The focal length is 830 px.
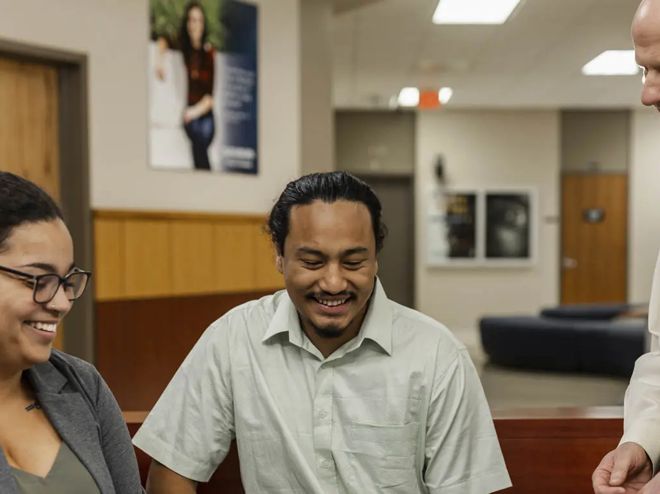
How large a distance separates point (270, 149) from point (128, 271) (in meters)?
1.41

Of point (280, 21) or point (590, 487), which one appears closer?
point (590, 487)

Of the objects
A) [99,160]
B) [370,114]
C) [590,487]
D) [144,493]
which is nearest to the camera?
[144,493]

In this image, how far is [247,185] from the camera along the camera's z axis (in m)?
5.58

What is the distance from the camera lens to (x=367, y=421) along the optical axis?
1.70m

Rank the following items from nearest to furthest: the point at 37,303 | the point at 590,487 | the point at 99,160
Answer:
the point at 37,303 < the point at 590,487 < the point at 99,160

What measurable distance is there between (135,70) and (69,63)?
417 millimetres

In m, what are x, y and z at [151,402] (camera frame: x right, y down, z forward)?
(-1.10, 0.96, 5.19)

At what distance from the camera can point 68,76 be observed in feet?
15.2

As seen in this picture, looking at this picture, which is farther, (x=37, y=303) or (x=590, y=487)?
(x=590, y=487)

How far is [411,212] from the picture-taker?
1116 cm

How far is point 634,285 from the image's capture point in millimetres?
10742

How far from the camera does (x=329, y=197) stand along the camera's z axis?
1.69 meters

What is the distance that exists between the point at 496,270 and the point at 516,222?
703 mm

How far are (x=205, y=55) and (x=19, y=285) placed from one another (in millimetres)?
4170

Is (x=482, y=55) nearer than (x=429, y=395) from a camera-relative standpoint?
No

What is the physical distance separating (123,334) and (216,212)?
1018mm

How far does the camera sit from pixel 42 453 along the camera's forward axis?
1423 millimetres

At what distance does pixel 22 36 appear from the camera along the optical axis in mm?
4362

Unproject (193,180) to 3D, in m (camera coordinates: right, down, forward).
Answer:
(-0.85, -0.42, 5.24)

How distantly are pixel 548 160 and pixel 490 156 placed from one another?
78 cm

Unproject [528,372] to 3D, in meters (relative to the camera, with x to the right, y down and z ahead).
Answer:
(1.69, 1.07, 6.97)

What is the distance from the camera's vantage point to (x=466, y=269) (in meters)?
11.1
